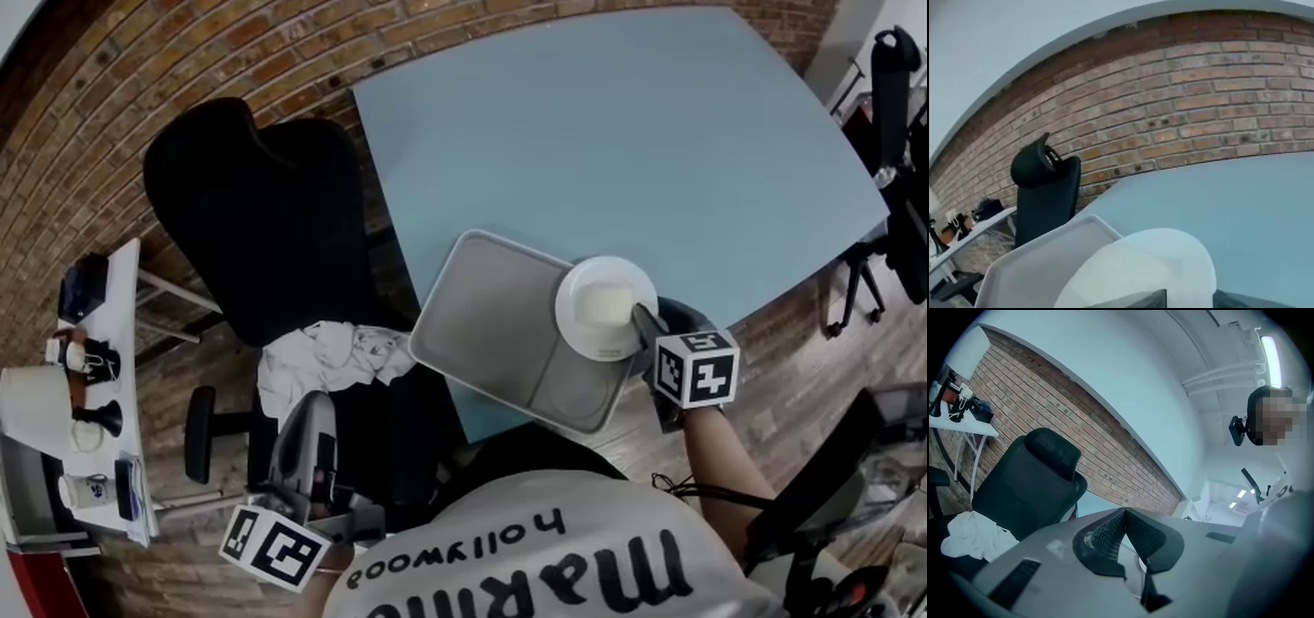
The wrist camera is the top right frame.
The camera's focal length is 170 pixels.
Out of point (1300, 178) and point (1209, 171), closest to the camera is point (1300, 178).
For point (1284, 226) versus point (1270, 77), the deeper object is point (1270, 77).
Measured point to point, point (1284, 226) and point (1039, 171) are 77.1 centimetres apart.
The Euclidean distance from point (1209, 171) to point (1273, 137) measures 40.5 centimetres.
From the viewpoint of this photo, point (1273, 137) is 59.8 centimetres away.
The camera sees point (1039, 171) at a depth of 69.7 centimetres.
